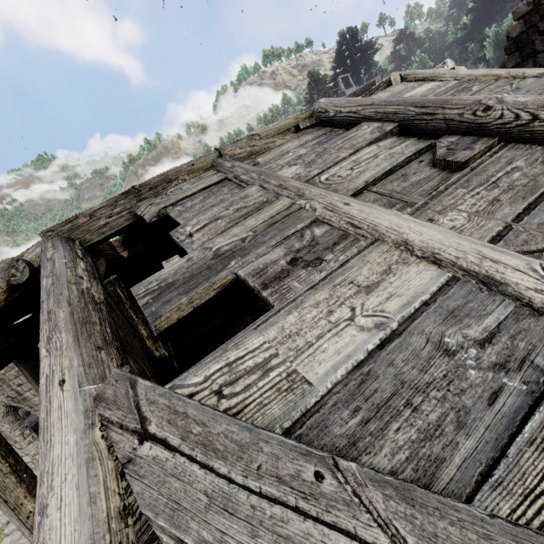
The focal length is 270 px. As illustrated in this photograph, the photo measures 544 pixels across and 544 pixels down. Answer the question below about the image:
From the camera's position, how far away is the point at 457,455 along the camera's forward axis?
1082mm

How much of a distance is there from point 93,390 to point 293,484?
133 cm

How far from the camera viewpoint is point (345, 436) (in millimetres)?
1218

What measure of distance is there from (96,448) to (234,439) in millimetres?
766

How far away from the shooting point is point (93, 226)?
360cm

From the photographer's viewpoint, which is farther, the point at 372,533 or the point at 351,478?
the point at 351,478

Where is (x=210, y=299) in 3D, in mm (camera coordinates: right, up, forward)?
(-2078, -932, 9172)

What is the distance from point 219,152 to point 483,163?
130 inches

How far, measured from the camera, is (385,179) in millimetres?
2875

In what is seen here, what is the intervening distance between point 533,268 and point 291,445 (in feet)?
5.28

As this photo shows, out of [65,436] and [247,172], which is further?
[247,172]

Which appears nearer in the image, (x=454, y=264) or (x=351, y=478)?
(x=351, y=478)

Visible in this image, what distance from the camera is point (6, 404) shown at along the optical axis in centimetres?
1498

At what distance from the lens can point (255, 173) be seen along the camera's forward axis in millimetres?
3418

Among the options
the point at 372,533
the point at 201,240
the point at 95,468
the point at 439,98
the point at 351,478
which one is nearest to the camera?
the point at 372,533

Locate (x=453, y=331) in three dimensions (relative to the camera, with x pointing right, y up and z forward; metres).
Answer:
(0.98, -0.32, 1.46)

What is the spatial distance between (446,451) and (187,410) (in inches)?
44.5

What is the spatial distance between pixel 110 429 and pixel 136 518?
38 centimetres

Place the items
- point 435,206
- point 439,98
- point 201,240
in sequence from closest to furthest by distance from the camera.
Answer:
point 435,206 → point 201,240 → point 439,98

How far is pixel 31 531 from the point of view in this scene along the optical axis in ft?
11.7

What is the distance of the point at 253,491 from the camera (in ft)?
3.30

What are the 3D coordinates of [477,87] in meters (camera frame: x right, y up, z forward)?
(3.32, 2.99, 4.40)

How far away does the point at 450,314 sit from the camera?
154cm
